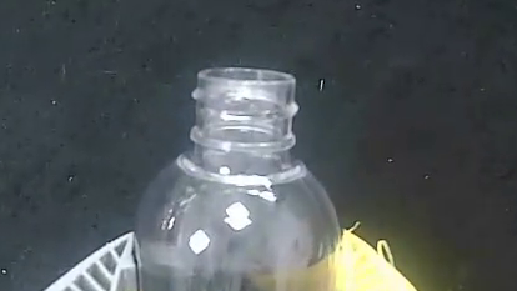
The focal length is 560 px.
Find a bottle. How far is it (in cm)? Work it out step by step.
Pixel: (237, 225)
Edge pixels: (138, 272), (333, 274)
Size in pixels = sqrt((333 - 138)^2 + (274 - 272)^2) = 195 px
Physical size ≈ 4.0 cm
Distance = focal length * physical size / size in pixels = 560 * 4.0 / 195 = 11.5 cm
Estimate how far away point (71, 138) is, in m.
0.21
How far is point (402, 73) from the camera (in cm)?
19.1
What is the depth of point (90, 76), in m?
0.20
